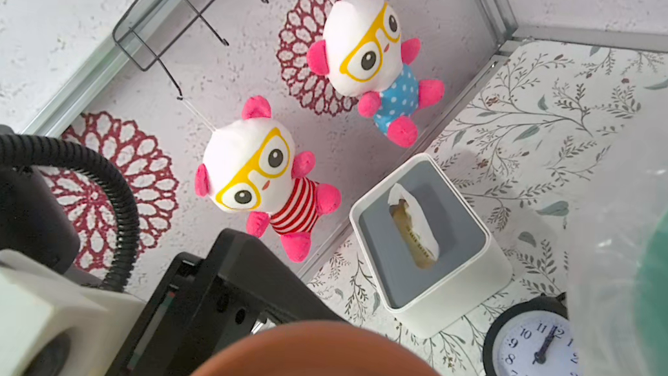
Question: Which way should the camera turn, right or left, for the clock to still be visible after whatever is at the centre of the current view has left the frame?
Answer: right

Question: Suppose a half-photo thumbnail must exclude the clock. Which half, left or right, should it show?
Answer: left

